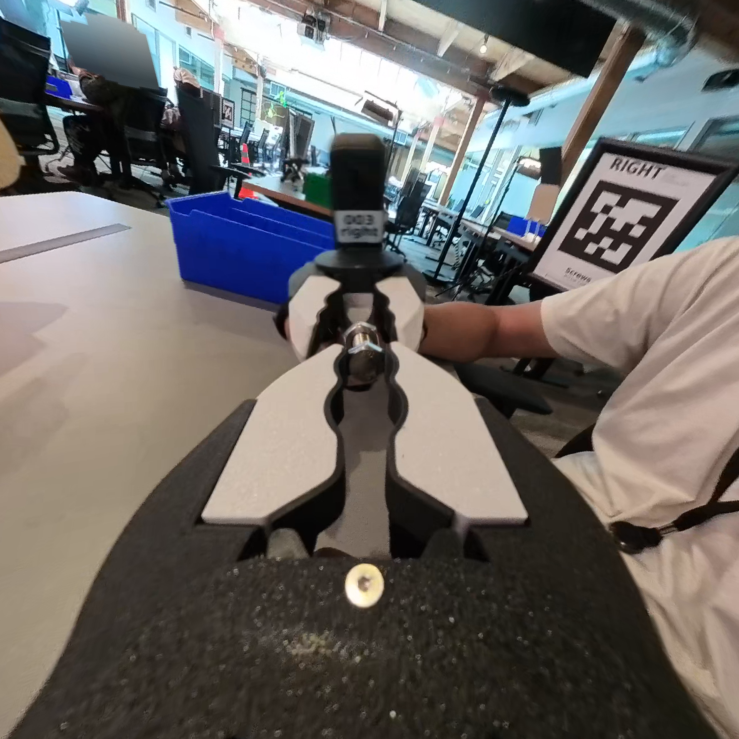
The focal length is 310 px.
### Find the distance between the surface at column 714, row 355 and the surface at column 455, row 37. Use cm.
678

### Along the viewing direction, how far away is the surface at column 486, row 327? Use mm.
463

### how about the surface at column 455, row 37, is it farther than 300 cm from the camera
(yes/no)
yes

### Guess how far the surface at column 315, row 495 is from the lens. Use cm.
7

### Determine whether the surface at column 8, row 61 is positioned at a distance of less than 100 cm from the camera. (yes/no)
no

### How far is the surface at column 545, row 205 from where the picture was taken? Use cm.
224

